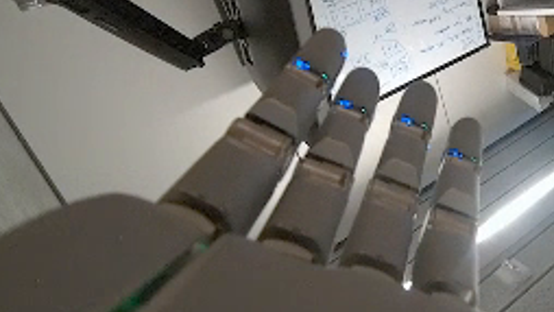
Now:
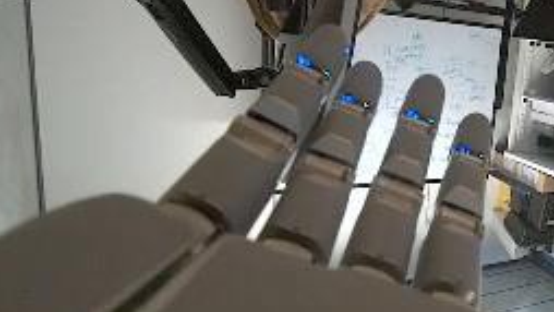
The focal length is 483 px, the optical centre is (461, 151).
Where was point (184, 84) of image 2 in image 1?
[154, 73]
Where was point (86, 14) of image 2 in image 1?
[29, 43]
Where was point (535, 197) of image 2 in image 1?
[542, 43]
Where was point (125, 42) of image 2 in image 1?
[84, 60]
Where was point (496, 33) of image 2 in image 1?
out of view
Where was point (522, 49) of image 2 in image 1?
out of view
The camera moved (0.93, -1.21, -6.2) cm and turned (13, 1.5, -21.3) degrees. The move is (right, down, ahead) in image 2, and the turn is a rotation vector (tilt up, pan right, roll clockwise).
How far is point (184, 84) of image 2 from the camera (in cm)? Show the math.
Match in image 1: (154, 73)
Lens distortion: small, but non-square pixels can throw off triangulation
Depth ~ 222.2 cm
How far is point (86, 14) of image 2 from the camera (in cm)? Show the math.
Match in image 1: (29, 43)
Lens distortion: small, but non-square pixels can throw off triangulation
Depth ~ 197.6 cm
